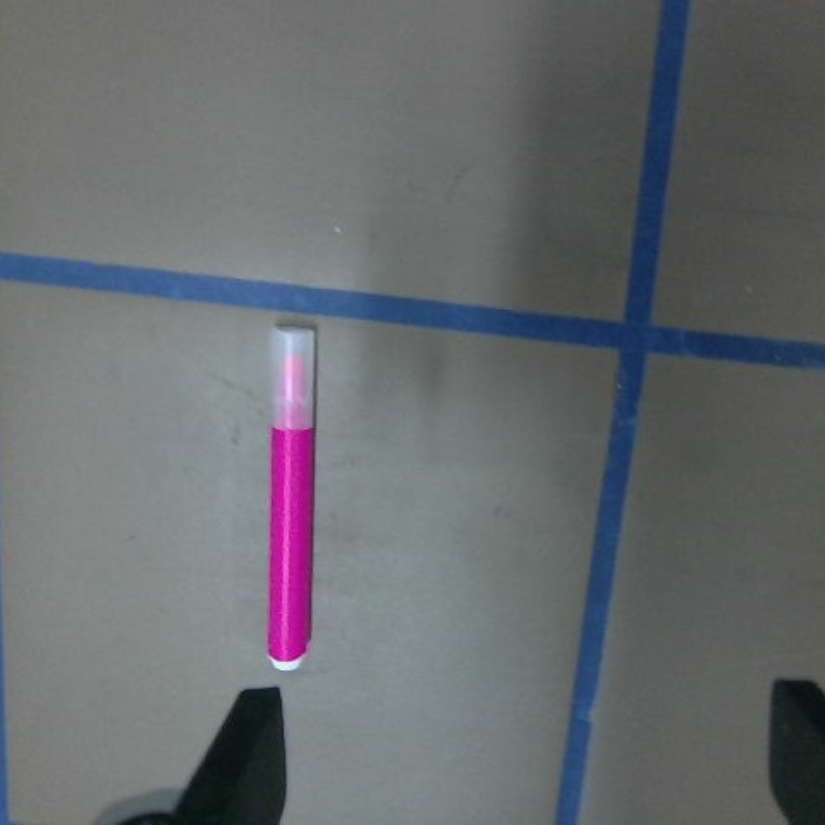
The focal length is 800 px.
Question: gripper has to go left to reach the pen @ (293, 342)?
Answer: yes

Question: Along the approach direction, how far must the gripper still advance to reach the pen?
Answer: Approximately 13.4cm.

